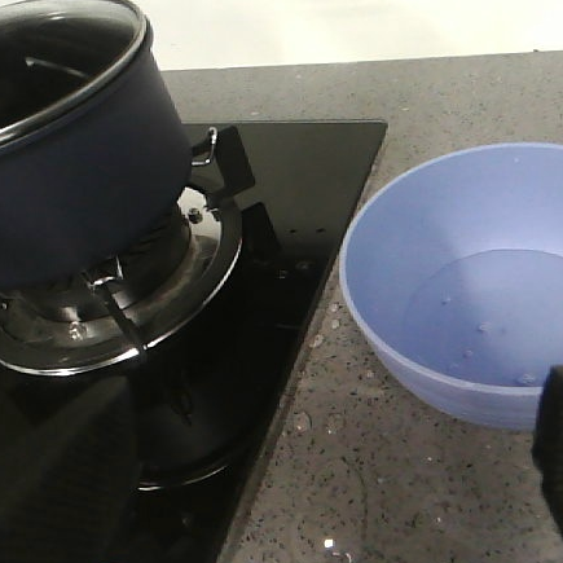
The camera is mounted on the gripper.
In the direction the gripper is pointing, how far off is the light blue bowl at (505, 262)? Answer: 8.4 in
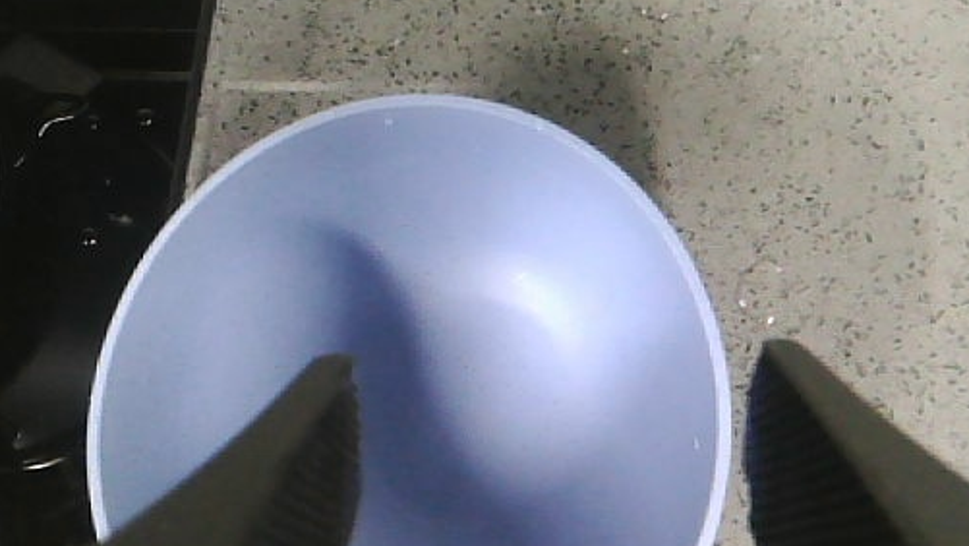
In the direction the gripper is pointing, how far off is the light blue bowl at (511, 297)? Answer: 6.0 in
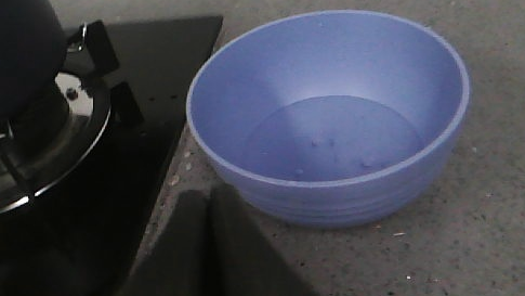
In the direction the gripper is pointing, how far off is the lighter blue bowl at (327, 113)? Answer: 8.7 in
